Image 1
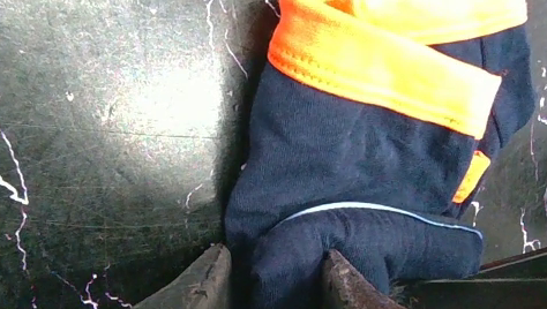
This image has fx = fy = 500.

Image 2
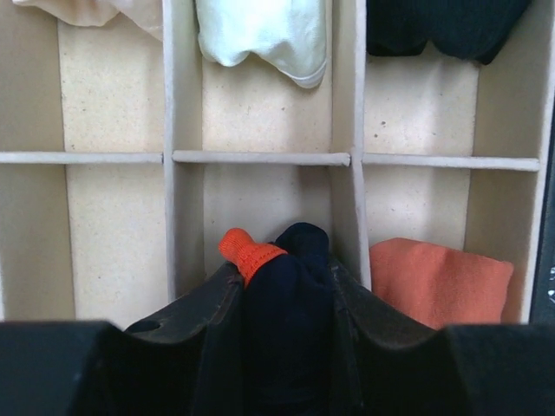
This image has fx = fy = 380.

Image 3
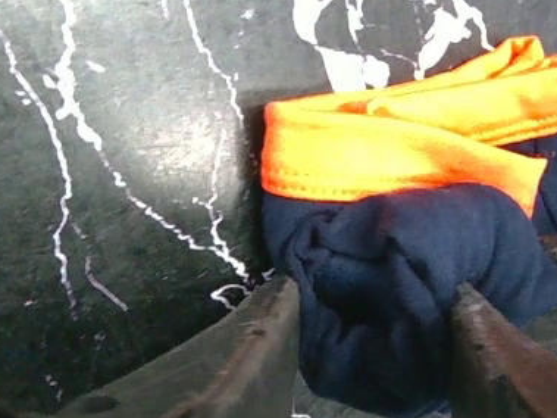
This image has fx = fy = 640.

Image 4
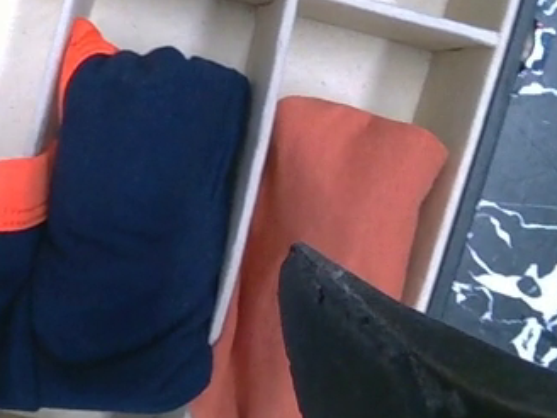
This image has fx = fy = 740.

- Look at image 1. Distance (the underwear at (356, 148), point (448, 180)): 1.5 inches
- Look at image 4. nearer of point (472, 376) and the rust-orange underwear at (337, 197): point (472, 376)
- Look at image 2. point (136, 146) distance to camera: 6.3 inches
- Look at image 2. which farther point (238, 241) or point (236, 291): point (238, 241)
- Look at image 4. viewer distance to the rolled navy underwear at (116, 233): 7.8 inches
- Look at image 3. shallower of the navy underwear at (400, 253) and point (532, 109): the navy underwear at (400, 253)
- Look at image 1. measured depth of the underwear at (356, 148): 5.7 inches
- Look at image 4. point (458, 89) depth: 9.1 inches
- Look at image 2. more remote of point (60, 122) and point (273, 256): point (60, 122)
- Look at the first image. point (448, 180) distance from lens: 6.4 inches
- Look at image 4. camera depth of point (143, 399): 7.9 inches
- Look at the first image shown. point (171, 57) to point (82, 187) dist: 1.5 inches
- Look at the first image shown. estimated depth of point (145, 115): 5.0 inches
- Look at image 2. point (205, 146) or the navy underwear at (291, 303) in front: the navy underwear at (291, 303)
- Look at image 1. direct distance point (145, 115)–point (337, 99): 2.0 inches
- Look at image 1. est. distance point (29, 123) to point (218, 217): 2.2 inches
